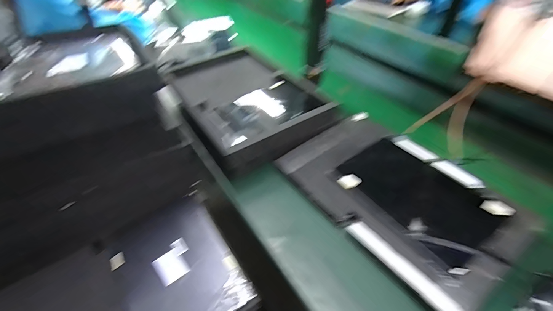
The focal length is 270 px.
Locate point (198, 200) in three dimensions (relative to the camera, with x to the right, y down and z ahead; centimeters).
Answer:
(-17.0, 9.8, 59.4)

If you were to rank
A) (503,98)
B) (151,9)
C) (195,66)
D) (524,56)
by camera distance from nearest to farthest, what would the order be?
(524,56)
(503,98)
(195,66)
(151,9)

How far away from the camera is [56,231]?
17.10 inches

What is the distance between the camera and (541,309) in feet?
1.176

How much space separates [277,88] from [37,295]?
0.630m

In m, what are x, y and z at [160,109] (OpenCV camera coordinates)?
(-0.181, -0.071, 0.421)

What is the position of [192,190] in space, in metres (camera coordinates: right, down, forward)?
(-0.179, 0.074, 0.573)

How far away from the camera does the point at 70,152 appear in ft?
1.233

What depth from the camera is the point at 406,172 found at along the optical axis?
0.515 meters

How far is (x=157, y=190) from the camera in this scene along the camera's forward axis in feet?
1.665

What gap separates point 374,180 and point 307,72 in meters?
0.368

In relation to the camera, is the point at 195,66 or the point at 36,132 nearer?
the point at 36,132

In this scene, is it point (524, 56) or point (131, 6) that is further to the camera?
point (131, 6)

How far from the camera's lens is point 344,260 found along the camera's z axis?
43.7 cm

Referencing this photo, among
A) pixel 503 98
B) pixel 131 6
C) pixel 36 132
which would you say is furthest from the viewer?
pixel 131 6

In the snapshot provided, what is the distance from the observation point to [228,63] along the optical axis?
0.810 m

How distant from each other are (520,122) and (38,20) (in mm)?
1416

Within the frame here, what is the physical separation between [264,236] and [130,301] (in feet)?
0.760

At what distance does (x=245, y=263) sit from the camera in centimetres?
70.2

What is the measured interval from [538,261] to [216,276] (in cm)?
47.5

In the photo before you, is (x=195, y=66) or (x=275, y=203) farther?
(x=195, y=66)

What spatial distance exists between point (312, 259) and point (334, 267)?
0.120 ft

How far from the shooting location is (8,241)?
0.398 metres
